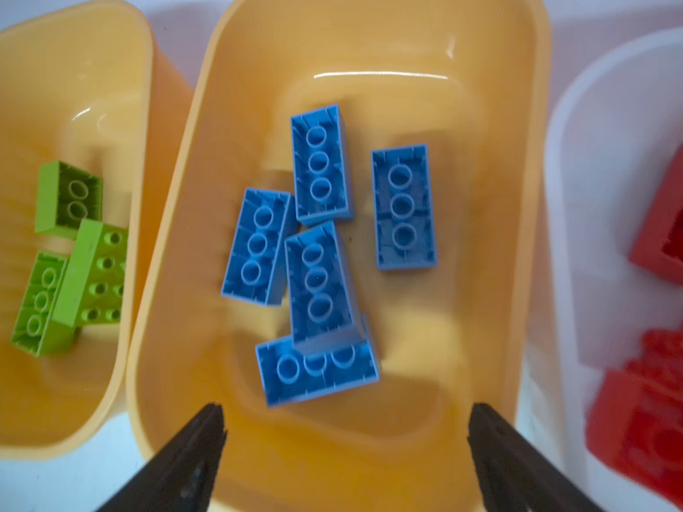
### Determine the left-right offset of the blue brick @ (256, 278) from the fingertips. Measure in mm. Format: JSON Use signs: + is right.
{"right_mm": -50}

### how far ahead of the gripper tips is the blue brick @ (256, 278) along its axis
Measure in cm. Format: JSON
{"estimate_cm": 9.3}

